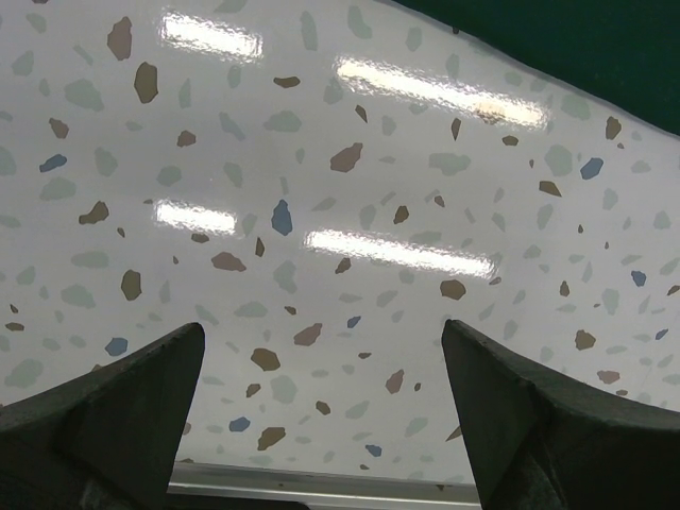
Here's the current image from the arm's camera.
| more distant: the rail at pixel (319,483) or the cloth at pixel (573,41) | rail |
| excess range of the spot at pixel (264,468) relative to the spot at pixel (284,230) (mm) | 58 |
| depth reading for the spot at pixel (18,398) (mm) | 274 |
